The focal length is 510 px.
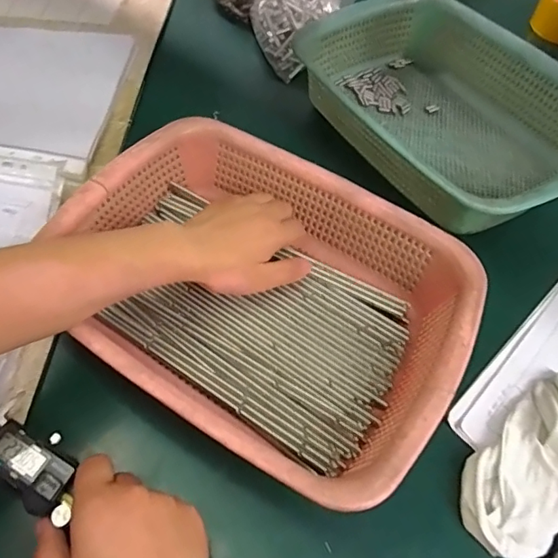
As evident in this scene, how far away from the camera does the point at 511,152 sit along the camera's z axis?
53.3 cm

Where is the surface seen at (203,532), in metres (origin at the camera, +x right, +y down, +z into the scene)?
(-0.043, 0.140, 0.300)

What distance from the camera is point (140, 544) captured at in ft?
0.916

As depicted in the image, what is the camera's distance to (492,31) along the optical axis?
54.3cm

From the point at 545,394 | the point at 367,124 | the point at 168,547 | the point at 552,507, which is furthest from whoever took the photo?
the point at 367,124

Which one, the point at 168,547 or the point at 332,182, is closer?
the point at 168,547

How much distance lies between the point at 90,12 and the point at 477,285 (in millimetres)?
577

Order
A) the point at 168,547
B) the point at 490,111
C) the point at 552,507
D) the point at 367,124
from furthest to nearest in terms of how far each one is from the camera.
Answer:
the point at 490,111
the point at 367,124
the point at 552,507
the point at 168,547

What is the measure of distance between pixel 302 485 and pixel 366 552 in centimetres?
10.0

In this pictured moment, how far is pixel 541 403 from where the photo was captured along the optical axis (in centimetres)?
39.5

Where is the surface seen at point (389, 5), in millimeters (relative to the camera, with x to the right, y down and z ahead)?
(124, -307, 557)

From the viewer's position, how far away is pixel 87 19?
618 millimetres

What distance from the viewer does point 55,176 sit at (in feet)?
1.390

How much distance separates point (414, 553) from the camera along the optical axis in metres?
0.359

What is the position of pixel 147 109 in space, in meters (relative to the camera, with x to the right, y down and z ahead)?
(-0.150, -0.194, 0.562)

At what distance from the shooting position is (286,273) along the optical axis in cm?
41.3

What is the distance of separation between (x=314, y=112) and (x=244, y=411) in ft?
1.218

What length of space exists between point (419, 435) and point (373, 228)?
171 mm

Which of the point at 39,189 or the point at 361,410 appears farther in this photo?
the point at 39,189

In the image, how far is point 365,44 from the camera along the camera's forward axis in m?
0.587

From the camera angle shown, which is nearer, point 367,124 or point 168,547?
point 168,547

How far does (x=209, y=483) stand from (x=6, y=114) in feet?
1.391

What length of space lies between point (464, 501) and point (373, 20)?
48.3 cm
